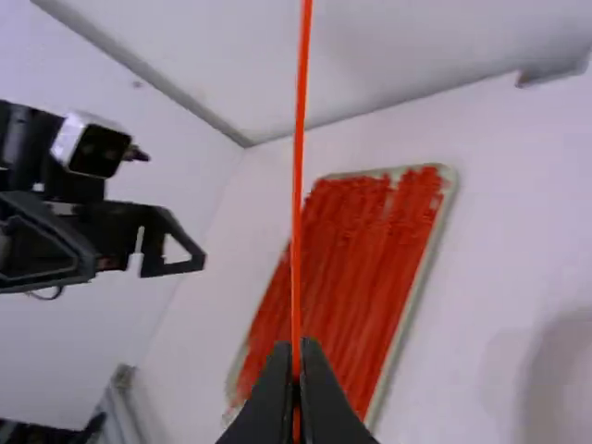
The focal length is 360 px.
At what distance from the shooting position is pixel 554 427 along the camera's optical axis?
0.804 ft

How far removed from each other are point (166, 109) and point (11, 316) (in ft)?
1.820

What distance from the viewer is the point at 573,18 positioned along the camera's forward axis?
0.365m

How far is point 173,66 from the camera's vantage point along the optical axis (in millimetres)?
802

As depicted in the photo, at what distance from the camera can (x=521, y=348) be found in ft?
0.934

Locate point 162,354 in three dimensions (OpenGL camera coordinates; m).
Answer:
(-0.291, -0.277, -0.778)

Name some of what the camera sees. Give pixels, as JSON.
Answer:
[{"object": "single red cable tie", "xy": [298, 185]}]

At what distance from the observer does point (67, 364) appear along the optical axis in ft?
2.564

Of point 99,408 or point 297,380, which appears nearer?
point 297,380

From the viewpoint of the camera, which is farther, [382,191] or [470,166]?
[382,191]

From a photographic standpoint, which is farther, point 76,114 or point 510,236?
point 510,236

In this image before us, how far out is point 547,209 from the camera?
320 mm

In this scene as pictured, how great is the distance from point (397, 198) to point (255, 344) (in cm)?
29.4

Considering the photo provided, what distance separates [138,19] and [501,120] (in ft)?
2.209

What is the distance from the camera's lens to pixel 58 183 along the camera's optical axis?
0.952 ft

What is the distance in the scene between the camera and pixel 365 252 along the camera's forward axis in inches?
17.64

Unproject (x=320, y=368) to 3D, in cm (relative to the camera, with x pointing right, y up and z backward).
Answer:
(0.5, -2.9, -7.4)

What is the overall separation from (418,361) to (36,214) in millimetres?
331
